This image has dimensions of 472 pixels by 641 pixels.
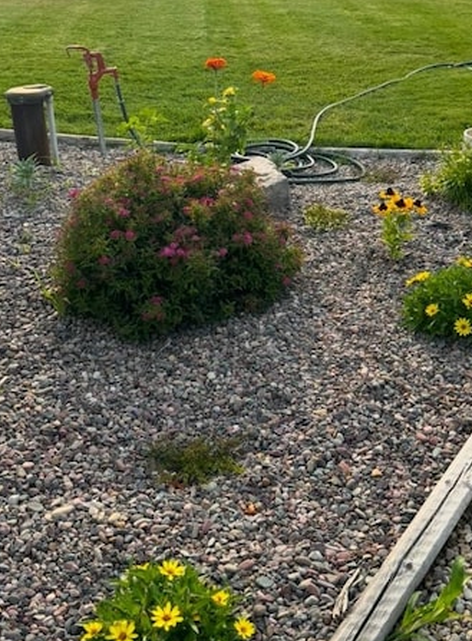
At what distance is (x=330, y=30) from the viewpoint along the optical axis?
11.6 meters

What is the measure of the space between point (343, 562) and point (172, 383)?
47.7 inches

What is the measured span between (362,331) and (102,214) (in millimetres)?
1320

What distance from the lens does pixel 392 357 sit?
3.98m

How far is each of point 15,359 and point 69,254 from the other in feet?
1.75

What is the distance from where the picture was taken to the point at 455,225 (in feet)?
17.5

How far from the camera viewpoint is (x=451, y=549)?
2972 mm

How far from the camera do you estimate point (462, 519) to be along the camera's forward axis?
3.10 metres

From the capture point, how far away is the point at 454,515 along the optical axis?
299 centimetres

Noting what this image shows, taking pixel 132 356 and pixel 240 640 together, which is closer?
pixel 240 640

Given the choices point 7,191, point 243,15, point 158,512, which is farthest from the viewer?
point 243,15

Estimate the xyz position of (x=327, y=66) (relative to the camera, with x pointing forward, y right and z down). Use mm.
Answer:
(9527, 998, -2763)

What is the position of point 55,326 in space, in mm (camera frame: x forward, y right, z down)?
(4222, -839, 22)

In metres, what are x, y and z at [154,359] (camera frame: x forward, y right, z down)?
(3.96, -0.36, 0.17)

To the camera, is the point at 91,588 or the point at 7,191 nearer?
the point at 91,588

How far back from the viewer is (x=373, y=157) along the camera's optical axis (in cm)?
668

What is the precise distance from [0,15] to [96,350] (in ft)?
34.8

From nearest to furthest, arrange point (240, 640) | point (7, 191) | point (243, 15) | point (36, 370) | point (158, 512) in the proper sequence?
point (240, 640) < point (158, 512) < point (36, 370) < point (7, 191) < point (243, 15)

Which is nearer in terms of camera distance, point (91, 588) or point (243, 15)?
point (91, 588)

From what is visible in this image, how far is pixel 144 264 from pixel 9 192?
7.19ft

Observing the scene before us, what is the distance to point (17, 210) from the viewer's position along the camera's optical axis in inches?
221

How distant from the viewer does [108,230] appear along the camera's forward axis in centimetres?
408

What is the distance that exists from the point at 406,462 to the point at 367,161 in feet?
12.3
